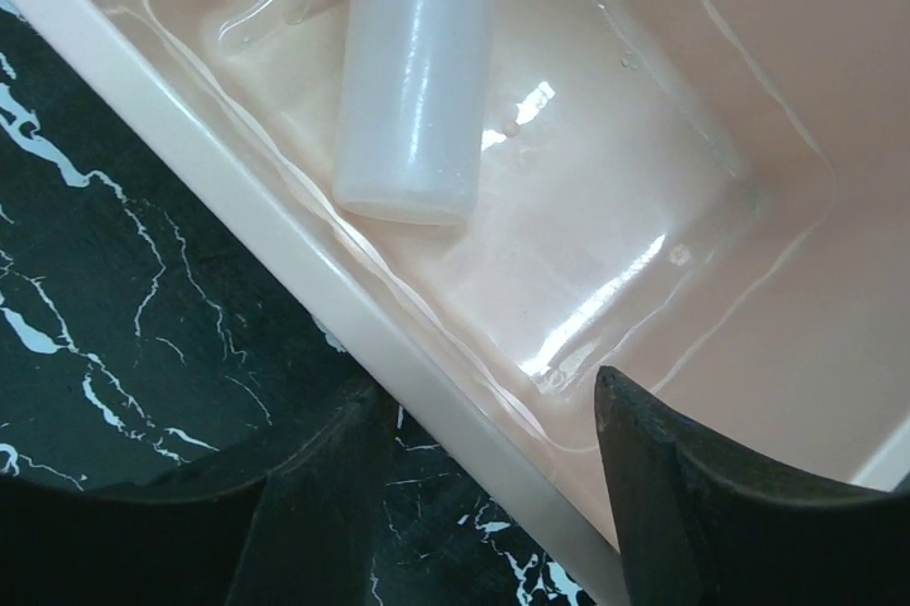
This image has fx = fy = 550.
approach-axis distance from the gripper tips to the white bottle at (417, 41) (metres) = 0.128
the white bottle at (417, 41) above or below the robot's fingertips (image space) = above
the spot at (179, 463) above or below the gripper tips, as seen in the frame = below
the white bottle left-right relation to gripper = left
